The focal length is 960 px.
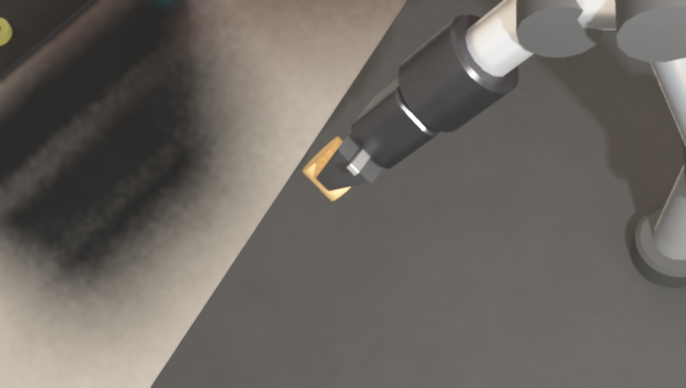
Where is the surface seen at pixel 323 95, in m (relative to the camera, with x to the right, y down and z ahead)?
(-0.040, -0.206, 2.018)

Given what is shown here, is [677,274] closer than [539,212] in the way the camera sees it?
Yes

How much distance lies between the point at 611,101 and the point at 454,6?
0.684 ft

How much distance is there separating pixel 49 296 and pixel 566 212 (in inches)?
48.01

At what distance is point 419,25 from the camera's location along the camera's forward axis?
1.079m

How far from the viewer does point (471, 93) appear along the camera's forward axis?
689 millimetres

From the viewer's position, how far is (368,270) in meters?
0.949

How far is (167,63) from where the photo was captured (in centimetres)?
209.5

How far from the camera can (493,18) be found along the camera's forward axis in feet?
2.199

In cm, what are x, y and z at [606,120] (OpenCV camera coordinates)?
(27.4, -7.6, 100.1)

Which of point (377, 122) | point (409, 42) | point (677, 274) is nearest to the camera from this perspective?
point (377, 122)

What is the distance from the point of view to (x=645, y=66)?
1.026 m

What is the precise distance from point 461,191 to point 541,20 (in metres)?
0.368

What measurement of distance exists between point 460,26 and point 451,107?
0.059m

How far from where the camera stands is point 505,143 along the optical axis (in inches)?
39.36

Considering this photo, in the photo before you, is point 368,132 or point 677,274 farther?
point 677,274

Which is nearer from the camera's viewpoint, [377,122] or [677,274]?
[377,122]

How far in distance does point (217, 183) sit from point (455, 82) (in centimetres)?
130.3

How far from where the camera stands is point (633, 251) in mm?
917

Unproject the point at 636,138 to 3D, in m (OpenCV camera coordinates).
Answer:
(0.301, -0.057, 0.988)

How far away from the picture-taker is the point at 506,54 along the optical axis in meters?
0.672

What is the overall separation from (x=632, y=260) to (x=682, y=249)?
6.9cm

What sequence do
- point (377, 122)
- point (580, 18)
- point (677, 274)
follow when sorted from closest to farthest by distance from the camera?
point (580, 18)
point (377, 122)
point (677, 274)
